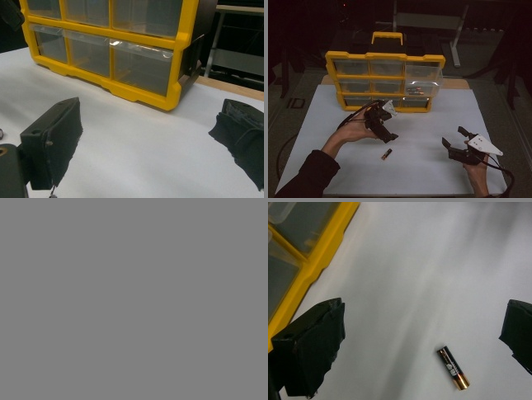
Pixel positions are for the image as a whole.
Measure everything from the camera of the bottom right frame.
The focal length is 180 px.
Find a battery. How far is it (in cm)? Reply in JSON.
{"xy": [453, 367], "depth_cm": 19.8}
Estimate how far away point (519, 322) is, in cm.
8.1
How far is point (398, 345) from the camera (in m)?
0.220
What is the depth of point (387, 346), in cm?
21.9
